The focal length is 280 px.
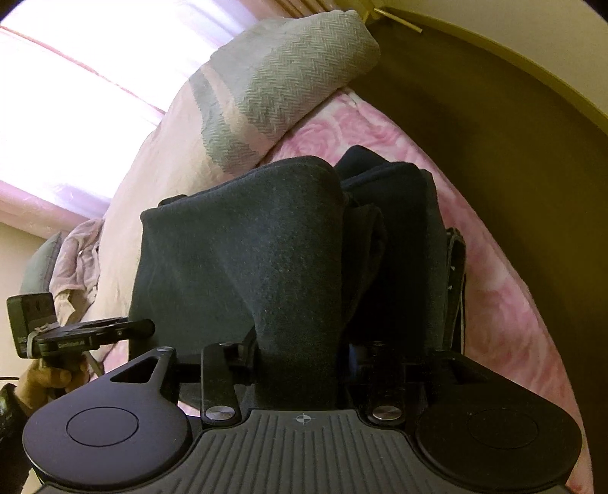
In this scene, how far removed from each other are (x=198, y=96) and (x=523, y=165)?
1.039m

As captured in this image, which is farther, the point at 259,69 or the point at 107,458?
the point at 259,69

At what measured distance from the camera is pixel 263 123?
46.5 cm

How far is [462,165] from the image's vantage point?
2.647 feet

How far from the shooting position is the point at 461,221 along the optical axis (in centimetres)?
26.9

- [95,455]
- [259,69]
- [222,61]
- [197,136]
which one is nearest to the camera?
[95,455]

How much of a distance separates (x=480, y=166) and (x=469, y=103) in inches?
11.95

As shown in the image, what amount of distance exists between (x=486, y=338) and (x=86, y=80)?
1.892 meters

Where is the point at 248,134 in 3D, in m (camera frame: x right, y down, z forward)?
(-0.086, -0.234, 0.475)

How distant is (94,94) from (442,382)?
1.840 m

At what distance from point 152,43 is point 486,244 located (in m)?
1.686

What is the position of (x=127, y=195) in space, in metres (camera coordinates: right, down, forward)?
(-0.609, -0.243, 0.874)

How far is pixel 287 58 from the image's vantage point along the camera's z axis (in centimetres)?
40.9

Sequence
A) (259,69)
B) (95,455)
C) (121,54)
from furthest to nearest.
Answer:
(121,54) → (259,69) → (95,455)

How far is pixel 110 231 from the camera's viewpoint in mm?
924

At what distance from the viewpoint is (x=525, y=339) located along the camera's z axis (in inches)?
7.84

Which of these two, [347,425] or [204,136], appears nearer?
[347,425]

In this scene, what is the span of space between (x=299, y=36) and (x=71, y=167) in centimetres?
172.8

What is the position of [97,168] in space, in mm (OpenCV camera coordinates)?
(-1284, -607, 1421)

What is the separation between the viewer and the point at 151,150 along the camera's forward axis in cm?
83.2

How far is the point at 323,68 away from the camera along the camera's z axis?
1.342ft

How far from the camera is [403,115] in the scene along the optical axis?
0.987 meters

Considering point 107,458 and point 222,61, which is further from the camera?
point 222,61
